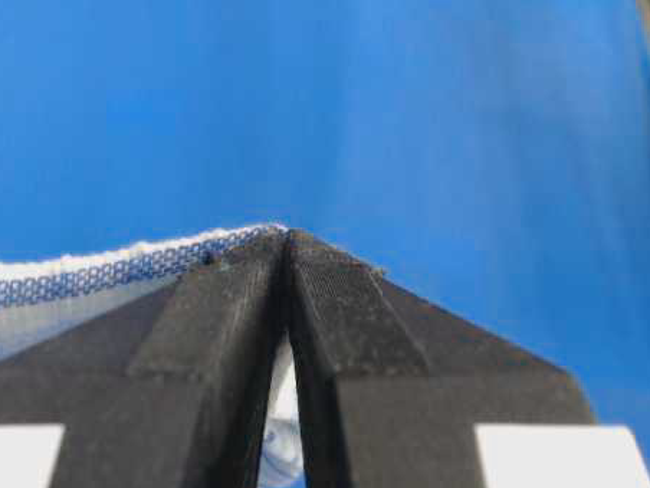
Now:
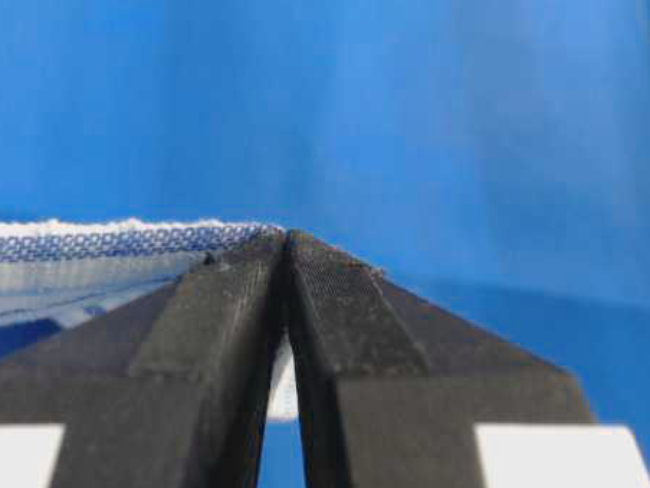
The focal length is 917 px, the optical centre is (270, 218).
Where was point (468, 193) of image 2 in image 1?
[466, 270]
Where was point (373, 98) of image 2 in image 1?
[375, 177]
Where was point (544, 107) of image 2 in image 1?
[542, 179]
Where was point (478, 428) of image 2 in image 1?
on the gripper
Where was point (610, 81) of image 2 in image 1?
[607, 149]
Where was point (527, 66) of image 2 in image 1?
[525, 138]
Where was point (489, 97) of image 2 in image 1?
[488, 171]
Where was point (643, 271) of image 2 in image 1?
[636, 342]
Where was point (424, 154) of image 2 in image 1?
[425, 232]
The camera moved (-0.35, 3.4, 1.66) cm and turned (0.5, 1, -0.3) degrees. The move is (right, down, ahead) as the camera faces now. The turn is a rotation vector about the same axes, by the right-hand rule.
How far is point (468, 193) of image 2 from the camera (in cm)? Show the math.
Same point in image 1: (466, 270)
Lens distortion: small
Without the rotation = (466, 270) rotated by (-0.5, -1, 0.3) degrees = (449, 279)
Shift in y = 279 - 193 = 86 px
Pixels from centre = 279 - 218 = 61 px
Depth = (focal length * move down - pixels from centre * move ahead) / shift = (917 * 3.4 - 61 * 1.66) / 86 = (3117.8 - 101.26) / 86 = 3016.54 / 86 = 35.1 cm
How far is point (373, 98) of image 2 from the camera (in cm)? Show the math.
Same point in image 1: (375, 177)
Lens distortion: small
Without the rotation = (375, 177) rotated by (-0.5, -1, 0.3) degrees = (359, 186)
Shift in y = 186 - 98 = 88 px
Pixels from centre = 186 - 218 = -32 px
Depth = (focal length * move down - pixels from centre * move ahead) / shift = (917 * 3.4 - (-32) * 1.66) / 88 = (3117.8 - (-53.12)) / 88 = 3170.92 / 88 = 36.0 cm
